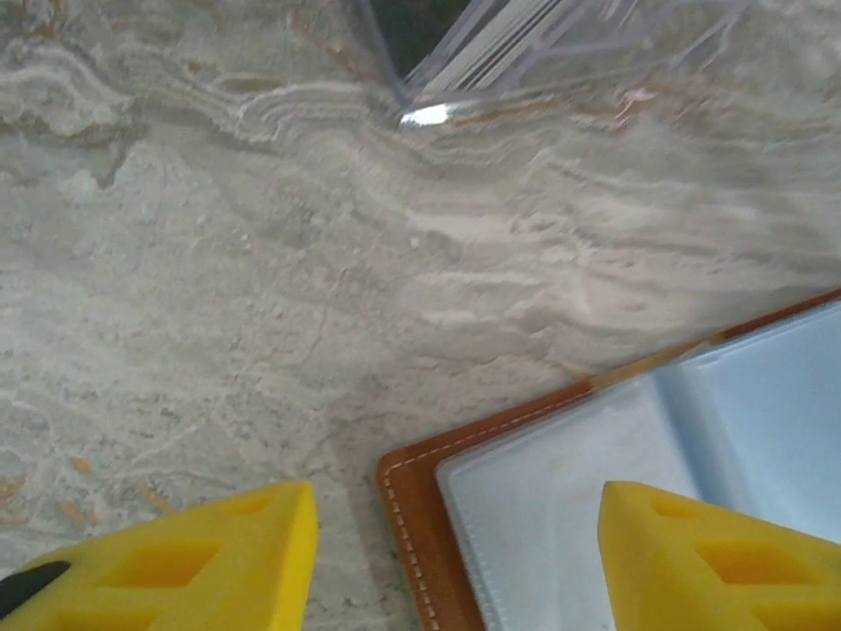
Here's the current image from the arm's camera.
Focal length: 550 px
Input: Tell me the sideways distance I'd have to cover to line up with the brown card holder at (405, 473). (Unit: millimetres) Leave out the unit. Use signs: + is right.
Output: -12
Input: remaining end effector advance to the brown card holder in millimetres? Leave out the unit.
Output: 27
